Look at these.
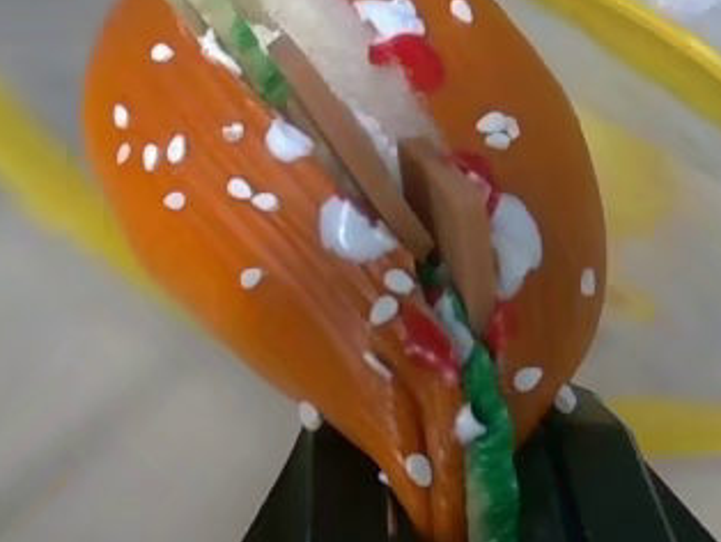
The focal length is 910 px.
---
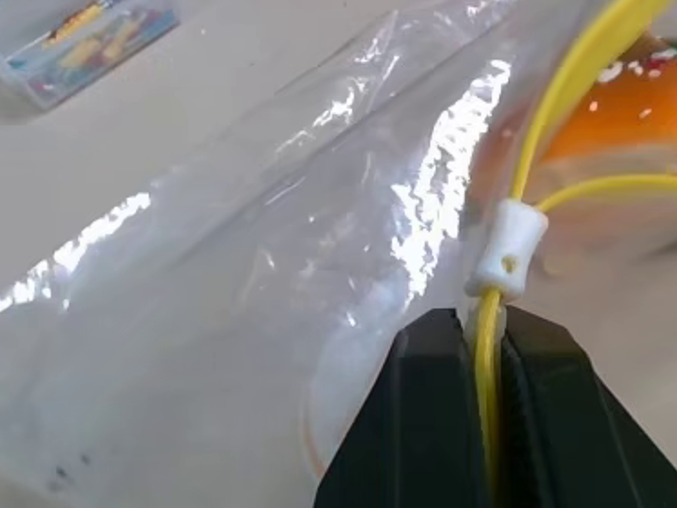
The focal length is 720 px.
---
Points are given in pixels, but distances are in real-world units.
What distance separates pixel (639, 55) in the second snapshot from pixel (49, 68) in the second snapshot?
approximately 0.30 metres

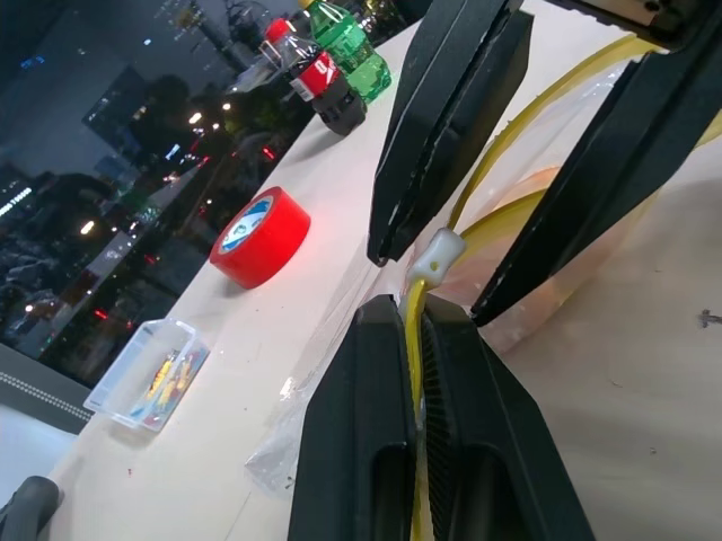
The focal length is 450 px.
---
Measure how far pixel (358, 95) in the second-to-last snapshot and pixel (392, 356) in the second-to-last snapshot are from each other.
approximately 0.18 metres

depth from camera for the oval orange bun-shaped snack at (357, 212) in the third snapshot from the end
approximately 0.07 metres

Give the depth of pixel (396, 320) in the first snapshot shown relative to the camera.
approximately 0.07 metres

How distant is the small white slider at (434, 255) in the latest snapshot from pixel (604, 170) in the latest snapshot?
approximately 0.03 metres

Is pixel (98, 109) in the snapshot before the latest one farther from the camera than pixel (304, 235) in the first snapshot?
yep

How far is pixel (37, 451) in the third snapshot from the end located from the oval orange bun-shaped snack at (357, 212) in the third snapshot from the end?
approximately 0.10 metres

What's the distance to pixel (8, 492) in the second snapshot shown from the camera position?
approximately 0.18 metres

